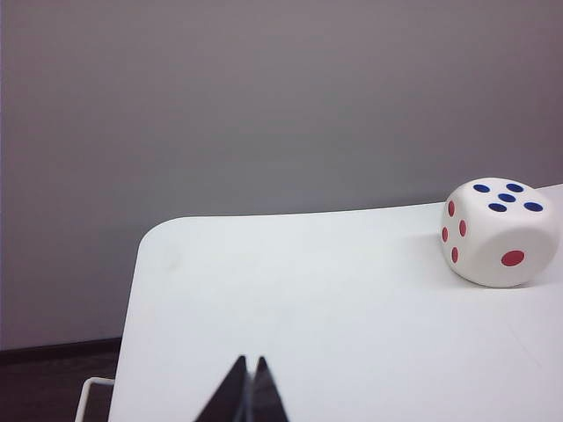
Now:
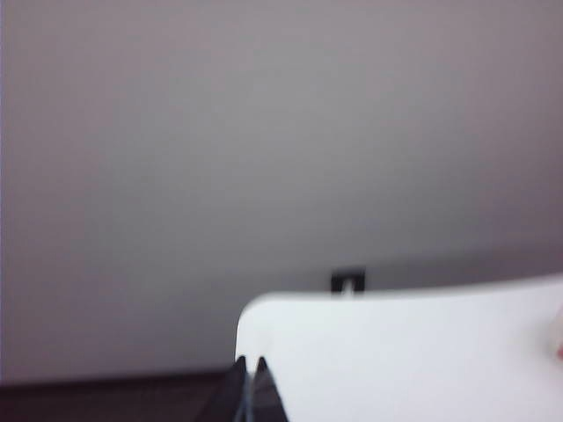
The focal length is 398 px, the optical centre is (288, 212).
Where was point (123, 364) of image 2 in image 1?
[19, 340]
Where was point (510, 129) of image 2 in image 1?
[442, 69]
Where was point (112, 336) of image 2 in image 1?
[3, 306]
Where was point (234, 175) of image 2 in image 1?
[146, 105]
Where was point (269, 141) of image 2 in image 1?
[187, 64]
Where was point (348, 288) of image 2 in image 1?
hidden
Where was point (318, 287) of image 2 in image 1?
hidden
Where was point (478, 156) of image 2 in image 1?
[410, 97]
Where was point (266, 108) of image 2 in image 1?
[183, 22]
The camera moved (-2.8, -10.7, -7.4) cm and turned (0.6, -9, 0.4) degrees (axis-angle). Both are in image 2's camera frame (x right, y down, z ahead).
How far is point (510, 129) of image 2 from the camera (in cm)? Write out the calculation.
In image 1: (442, 69)
Lens distortion: small
Without the rotation = (442, 69) rotated by (-0.6, 9, -0.4) degrees = (517, 61)
Parallax in y = 61 - 129 = -68 px
Pixels from centre = 61 - 212 = -151 px
Depth = (focal length * move down - pixels from centre * move ahead) / parallax = (398 * (-10.7) - (-151) * (-7.4)) / (-68) = (-4258.6 - 1117.4) / (-68) = -5376 / (-68) = 79.1 cm
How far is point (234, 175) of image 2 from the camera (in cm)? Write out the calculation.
In image 1: (146, 105)
Lens distortion: small
Without the rotation = (146, 105) rotated by (-0.6, 9, -0.4) degrees = (213, 115)
Parallax in y = 115 - 175 = -60 px
Pixels from centre = 115 - 212 = -97 px
Depth = (focal length * move down - pixels from centre * move ahead) / parallax = (398 * (-10.7) - (-97) * (-7.4)) / (-60) = (-4258.6 - 717.8) / (-60) = -4976.4 / (-60) = 82.9 cm
